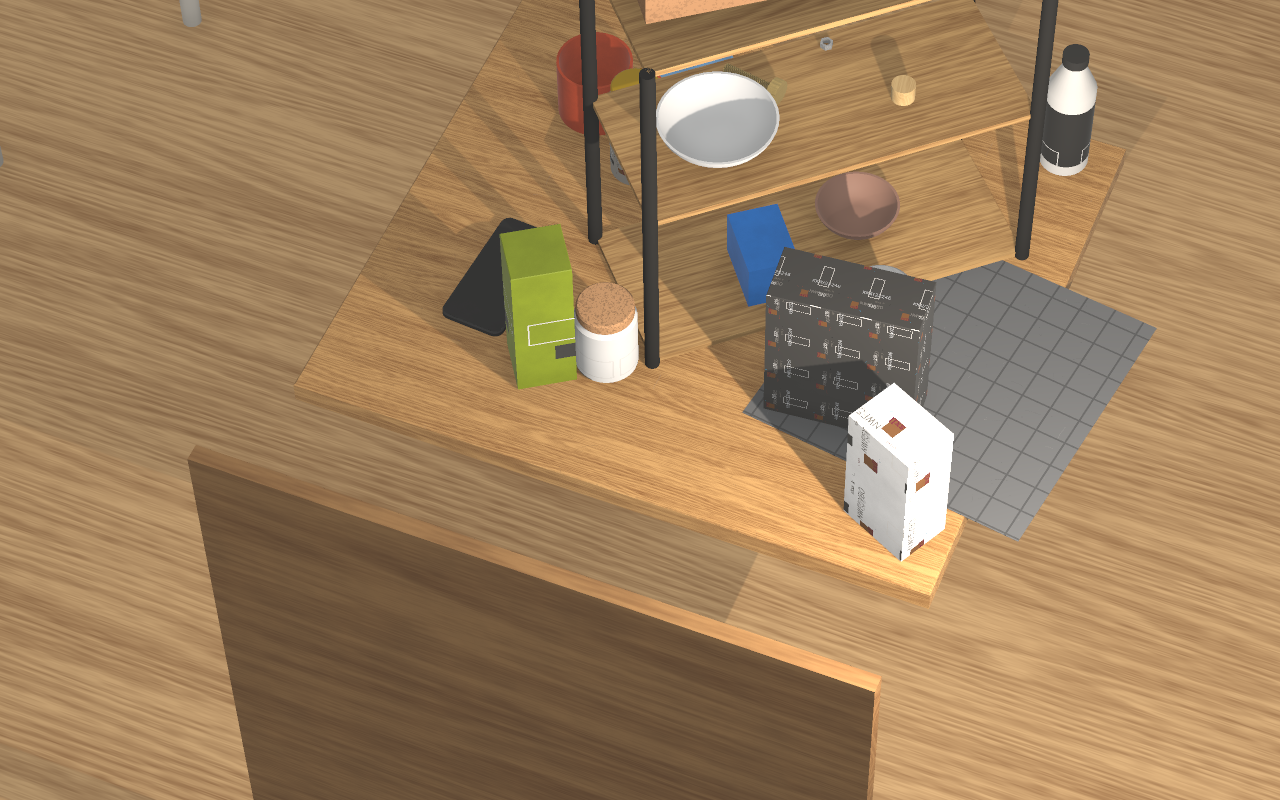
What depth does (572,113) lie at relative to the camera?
4136mm

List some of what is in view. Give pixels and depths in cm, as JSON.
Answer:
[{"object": "box", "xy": [897, 471], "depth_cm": 367.4}, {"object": "block", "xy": [756, 248], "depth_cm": 396.0}]

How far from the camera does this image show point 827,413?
388.2 centimetres

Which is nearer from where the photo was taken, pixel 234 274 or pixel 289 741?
pixel 289 741

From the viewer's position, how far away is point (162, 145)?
5.13 metres

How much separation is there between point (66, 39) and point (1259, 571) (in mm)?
1913

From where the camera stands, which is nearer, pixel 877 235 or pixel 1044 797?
pixel 877 235

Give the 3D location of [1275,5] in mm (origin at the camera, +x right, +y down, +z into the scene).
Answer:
(937, -582, 5267)

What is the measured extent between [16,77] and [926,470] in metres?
2.02

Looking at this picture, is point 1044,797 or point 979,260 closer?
point 979,260

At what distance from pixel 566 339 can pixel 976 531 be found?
3.306 feet

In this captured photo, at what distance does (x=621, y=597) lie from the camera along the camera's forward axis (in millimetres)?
3621

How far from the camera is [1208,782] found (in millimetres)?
4471

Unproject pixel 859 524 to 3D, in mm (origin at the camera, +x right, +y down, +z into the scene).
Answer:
(234, 133, 3815)

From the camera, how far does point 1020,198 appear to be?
3.96 metres

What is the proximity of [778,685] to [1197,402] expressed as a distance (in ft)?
4.57

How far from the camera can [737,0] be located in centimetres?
362.0

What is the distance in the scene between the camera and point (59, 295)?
4967 mm
